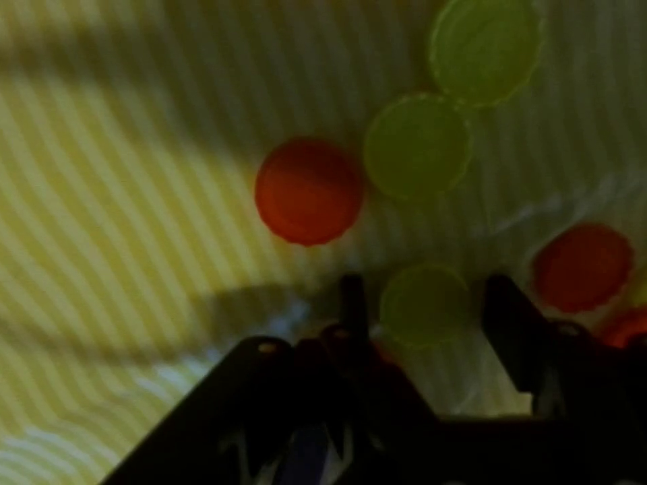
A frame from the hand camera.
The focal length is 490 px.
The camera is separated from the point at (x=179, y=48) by 129 mm.
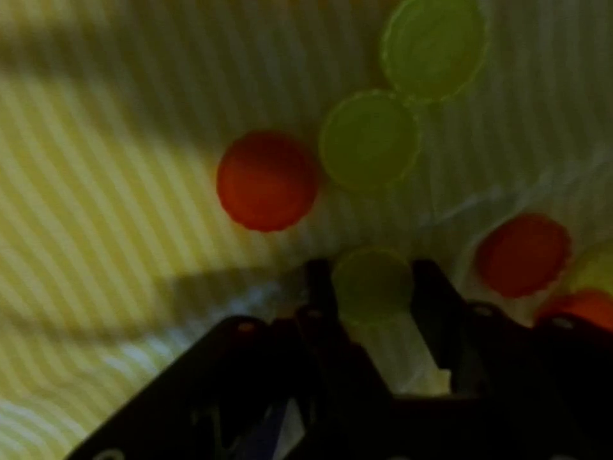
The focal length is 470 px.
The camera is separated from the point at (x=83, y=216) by 144 mm.
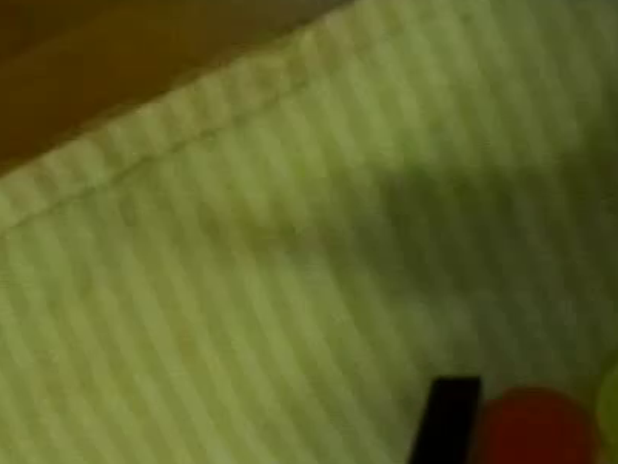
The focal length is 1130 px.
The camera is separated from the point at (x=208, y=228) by 261 mm.
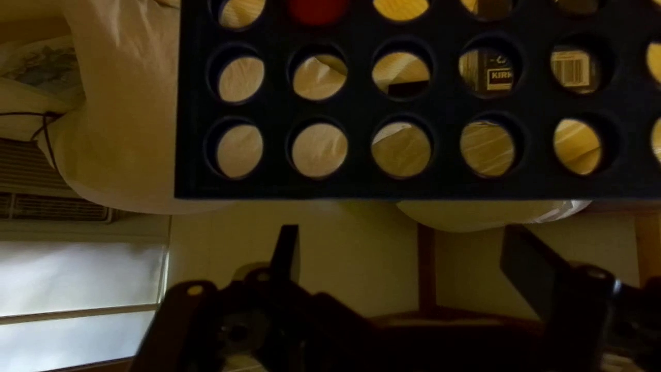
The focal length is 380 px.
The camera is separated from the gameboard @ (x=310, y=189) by 155 mm.
